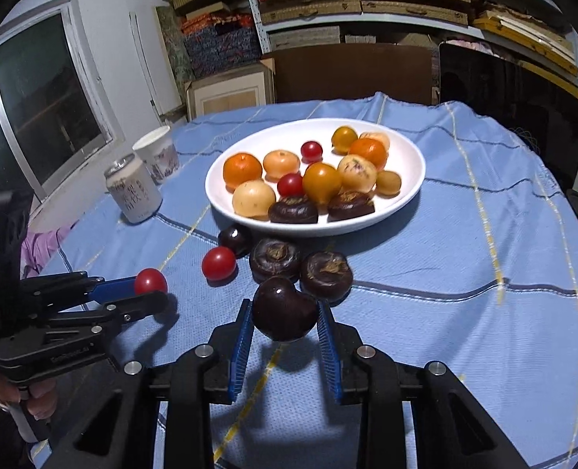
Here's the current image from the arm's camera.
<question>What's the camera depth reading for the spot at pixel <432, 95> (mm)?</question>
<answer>890mm</answer>
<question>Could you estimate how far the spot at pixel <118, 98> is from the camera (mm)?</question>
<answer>965mm</answer>
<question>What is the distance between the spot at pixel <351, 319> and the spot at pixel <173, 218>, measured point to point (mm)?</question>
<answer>249mm</answer>
